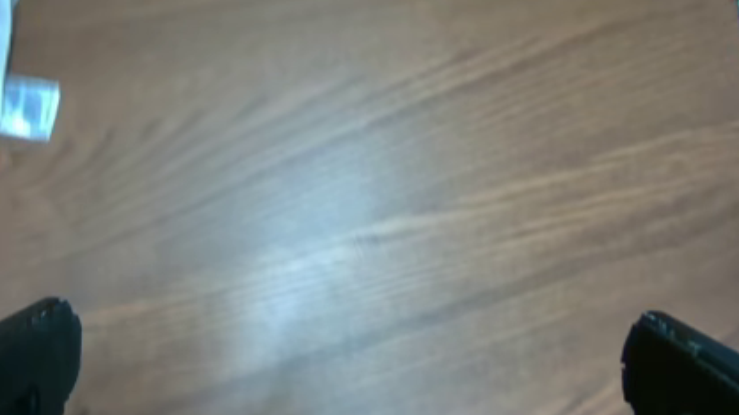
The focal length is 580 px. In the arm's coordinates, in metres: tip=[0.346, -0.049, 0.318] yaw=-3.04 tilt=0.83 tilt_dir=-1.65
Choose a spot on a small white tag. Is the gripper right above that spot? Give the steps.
Small white tag: at (31, 96)
Where the gripper would land: (258, 337)
Gap right in the picture ≈ -0.174 m
Gap up in the picture ≈ 0.160 m
Picture right, in the arm's axes = (cos(yaw), sin(yaw)) = (cos(-3.04), sin(-3.04)) = (-0.995, -0.101)
Picture up, in the arm's axes = (-sin(yaw), cos(yaw)) = (0.101, -0.995)
Move = gap right × picture right + gap up × picture up = -0.174 × (-0.995, -0.101) + 0.160 × (0.101, -0.995) = (0.189, -0.142) m
New position = tip + move = (0.346, -0.049) + (0.189, -0.142) = (0.535, -0.191) m
Distance to move = √(0.189² + (-0.142)²) = 0.236 m
Lined up (within 0.02 m)? 0.236 ≥ 0.02, so no
